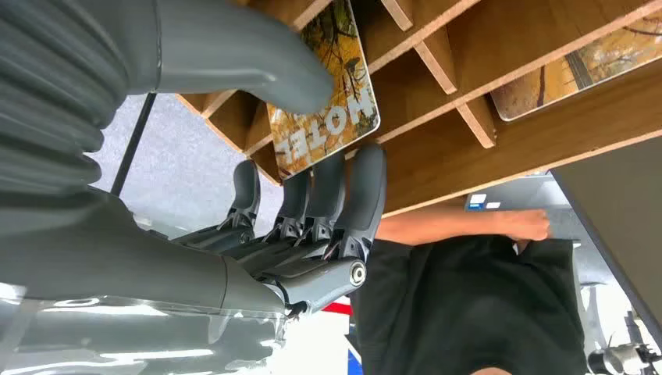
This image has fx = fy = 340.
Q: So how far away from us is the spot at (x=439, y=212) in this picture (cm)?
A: 60.8cm
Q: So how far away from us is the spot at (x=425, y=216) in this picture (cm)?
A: 61.3cm
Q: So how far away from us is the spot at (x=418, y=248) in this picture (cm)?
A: 67.6cm
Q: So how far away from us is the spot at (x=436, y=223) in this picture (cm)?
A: 61.0cm
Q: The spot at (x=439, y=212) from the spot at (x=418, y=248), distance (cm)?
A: 10.4cm
